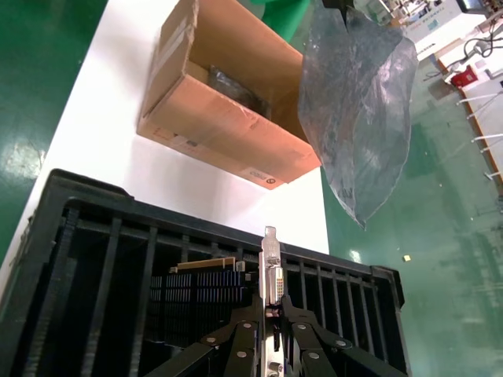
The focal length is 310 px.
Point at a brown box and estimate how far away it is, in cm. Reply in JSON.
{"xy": [187, 117], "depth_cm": 47.5}
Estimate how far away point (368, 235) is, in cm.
233.7
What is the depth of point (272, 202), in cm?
67.3
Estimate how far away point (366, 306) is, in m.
0.517
